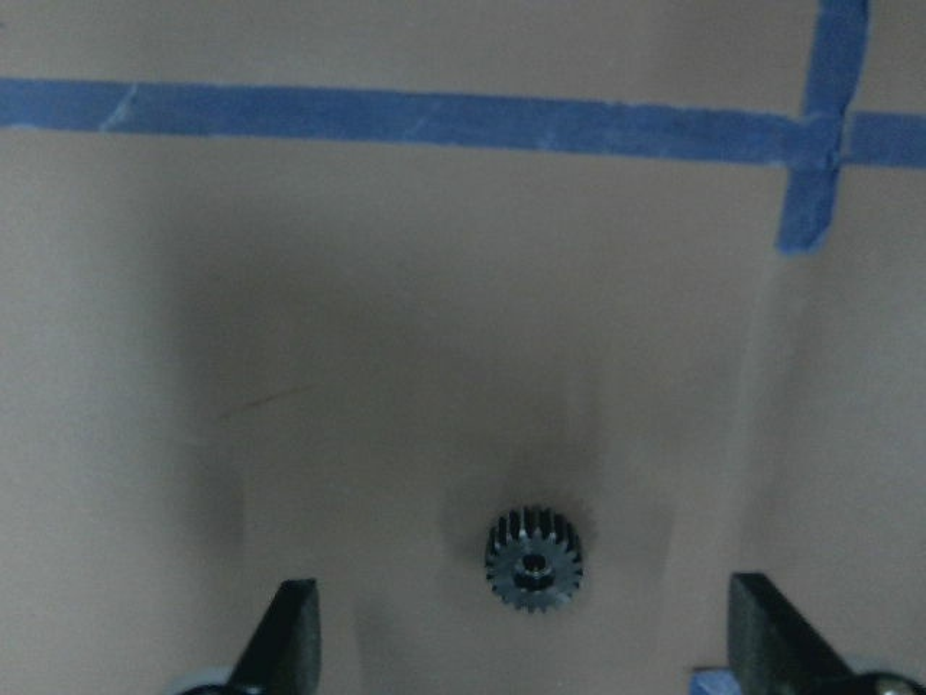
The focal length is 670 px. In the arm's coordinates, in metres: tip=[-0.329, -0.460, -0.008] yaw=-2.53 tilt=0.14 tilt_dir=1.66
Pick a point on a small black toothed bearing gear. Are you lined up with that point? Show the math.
Small black toothed bearing gear: at (531, 550)
Spot straight below the gripper: (518, 590)
Offset right in the picture ≈ 0.003 m
Offset up in the picture ≈ 0.016 m
Picture right, in the arm's axes = (cos(yaw), sin(yaw)) = (cos(-2.53), sin(-2.53)) = (-0.819, -0.574)
Picture up, in the arm's axes = (-sin(yaw), cos(yaw)) = (0.574, -0.819)
Move = offset right · picture right + offset up · picture up = 0.003 · (-0.819, -0.574) + 0.016 · (0.574, -0.819) = (0.007, -0.015) m
Goal = tip + move = (-0.329, -0.460) + (0.007, -0.015) = (-0.322, -0.475) m
Length of the move = √(0.007² + (-0.015)²) = 0.017 m
Lined up (within 0.02 m)? 0.017 < 0.02, so yes
